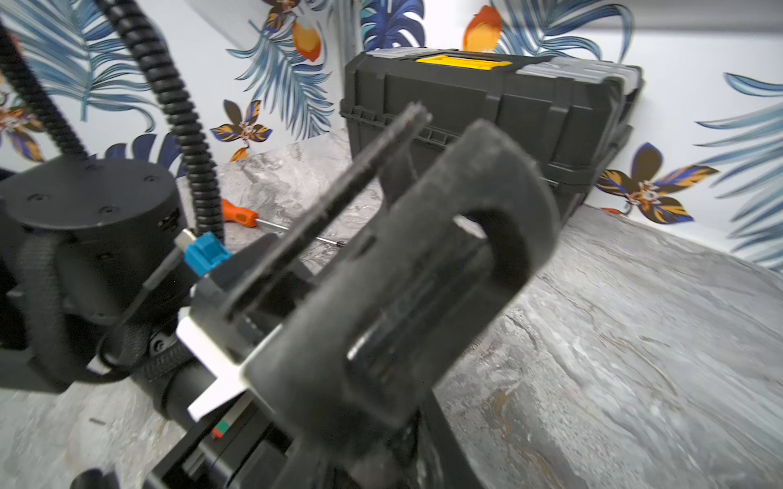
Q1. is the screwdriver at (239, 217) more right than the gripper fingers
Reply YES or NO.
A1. NO

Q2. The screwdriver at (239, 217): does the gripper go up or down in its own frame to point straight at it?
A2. down

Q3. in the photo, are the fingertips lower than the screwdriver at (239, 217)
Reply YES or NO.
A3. YES

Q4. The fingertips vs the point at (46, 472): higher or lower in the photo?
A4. higher

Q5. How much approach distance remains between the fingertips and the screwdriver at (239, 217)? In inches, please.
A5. 12.5 in

